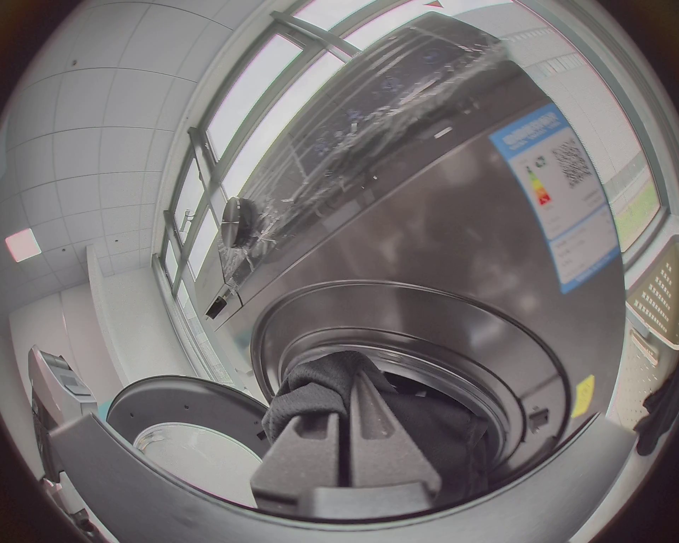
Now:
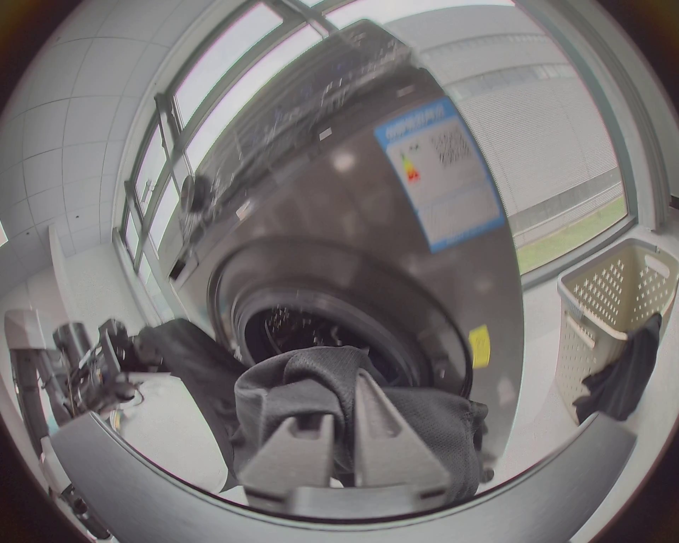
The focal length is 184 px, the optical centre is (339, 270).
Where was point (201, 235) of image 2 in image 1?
[246, 273]
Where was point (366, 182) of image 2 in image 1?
[490, 206]
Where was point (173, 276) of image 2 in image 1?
[211, 314]
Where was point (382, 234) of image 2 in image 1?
[509, 275]
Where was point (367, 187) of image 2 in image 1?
[491, 212]
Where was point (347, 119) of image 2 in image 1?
[453, 122]
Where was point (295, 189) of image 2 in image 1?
[386, 215]
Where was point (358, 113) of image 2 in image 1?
[466, 116]
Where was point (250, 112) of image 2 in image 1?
[310, 120]
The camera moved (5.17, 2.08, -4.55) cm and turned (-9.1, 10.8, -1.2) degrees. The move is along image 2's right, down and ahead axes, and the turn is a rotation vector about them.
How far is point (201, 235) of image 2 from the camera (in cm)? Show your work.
In image 1: (246, 273)
Lens distortion: too large to triangulate
Depth by eye ≈ 22.9 cm
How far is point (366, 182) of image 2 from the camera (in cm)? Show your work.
In image 1: (490, 206)
Lens distortion: too large to triangulate
Depth by eye ≈ 14.2 cm
